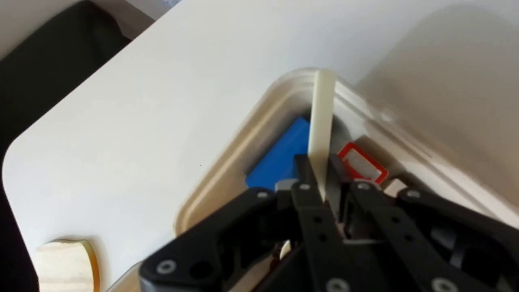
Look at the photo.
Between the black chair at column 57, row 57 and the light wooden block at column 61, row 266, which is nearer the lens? the light wooden block
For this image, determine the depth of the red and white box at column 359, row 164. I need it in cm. approx. 18.4cm
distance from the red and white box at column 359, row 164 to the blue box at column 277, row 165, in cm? approx. 5.1cm
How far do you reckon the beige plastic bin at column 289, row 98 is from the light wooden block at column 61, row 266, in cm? approx. 26.2cm
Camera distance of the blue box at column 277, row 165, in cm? approx. 19.4cm
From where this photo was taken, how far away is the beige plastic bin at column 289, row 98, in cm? approx. 19.1cm
